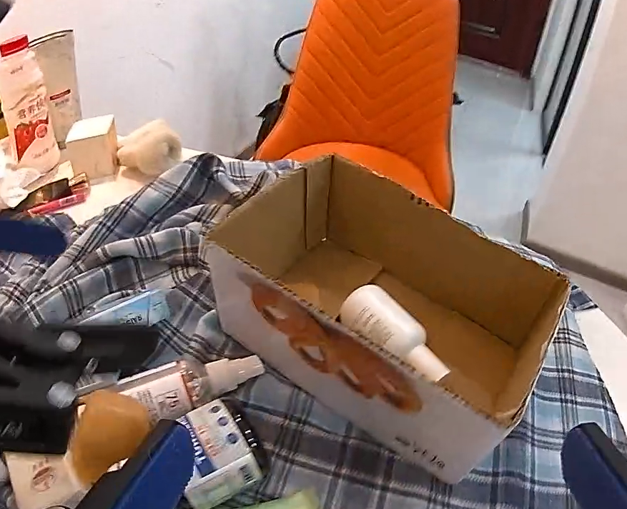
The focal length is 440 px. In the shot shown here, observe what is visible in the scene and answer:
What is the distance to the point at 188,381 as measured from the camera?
25.8 cm

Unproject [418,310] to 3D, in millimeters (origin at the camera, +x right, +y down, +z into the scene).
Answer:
(83, 44, 341)

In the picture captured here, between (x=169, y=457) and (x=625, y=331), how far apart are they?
1.625m

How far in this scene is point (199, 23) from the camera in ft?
4.292

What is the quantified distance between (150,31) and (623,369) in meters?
1.370

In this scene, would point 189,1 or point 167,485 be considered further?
point 189,1

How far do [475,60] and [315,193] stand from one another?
12.818ft

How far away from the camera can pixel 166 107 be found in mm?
1342

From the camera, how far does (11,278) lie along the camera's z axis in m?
0.348

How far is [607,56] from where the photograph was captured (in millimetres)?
1003

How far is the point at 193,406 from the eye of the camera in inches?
10.05

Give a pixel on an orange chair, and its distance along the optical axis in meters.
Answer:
(377, 71), 1.017 meters

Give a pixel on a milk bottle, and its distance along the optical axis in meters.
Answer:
[28, 106], 0.448 meters

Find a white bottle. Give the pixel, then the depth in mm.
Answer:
(387,324), 289 mm

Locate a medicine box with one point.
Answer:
(223, 453)

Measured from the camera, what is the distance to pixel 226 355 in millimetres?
311

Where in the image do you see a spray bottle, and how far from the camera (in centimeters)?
(191,378), 26.0 centimeters

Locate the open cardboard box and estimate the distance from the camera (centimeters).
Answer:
(527, 385), 20.0 centimeters

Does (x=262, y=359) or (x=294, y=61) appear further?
(x=294, y=61)

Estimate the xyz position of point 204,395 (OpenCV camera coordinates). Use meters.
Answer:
(-0.070, 0.086, 0.259)

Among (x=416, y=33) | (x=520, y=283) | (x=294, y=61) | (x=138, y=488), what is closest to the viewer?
(x=138, y=488)

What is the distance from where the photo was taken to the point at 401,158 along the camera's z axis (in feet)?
3.528

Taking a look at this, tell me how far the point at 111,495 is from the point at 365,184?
0.955 ft
